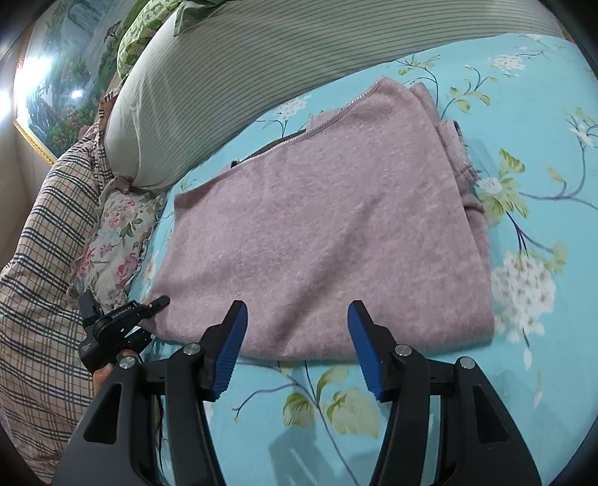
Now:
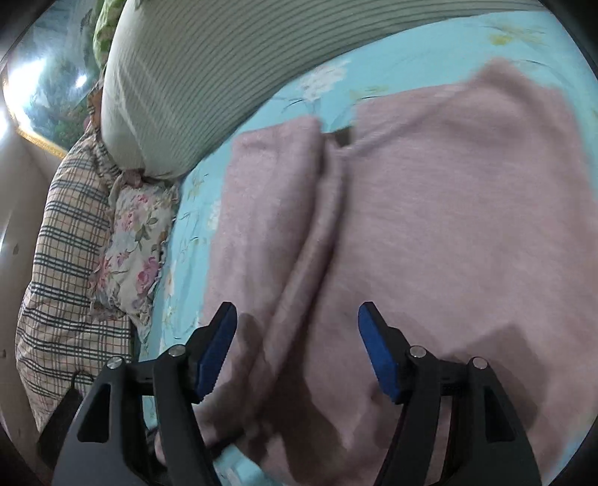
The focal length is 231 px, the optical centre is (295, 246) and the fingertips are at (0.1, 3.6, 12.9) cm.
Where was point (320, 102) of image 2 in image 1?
[289, 122]
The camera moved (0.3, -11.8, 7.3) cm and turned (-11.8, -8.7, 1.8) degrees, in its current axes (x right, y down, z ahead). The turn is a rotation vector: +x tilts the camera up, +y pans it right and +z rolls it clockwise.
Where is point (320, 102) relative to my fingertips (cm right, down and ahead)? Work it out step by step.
Same point in image 1: (289, 122)
Lens distortion: significant, but it mostly cancels in the depth
With the camera's turn undone = (289, 122) rotated by (11.8, 8.7, -1.8) degrees = (321, 50)
Shift in y = 50 - 102 = -52 px
Pixels from centre = 50 - 246 = -196 px
Depth = (focal length * move down - pixels from centre * move ahead) / shift = (231 * (-11.8) - (-196) * 7.3) / (-52) = (-2725.8 - (-1430.8)) / (-52) = -1295 / (-52) = 24.9 cm
Right of the camera ≈ 3.2 cm
Down from the camera ≈ -18.1 cm
From the fingertips = (right, down, depth) - fingertips = (3.2, -18.1, 24.9) - (0.1, 3.6, 12.9) = (3.1, -21.7, 12.0) cm
Is that point where the fingertips would close? no
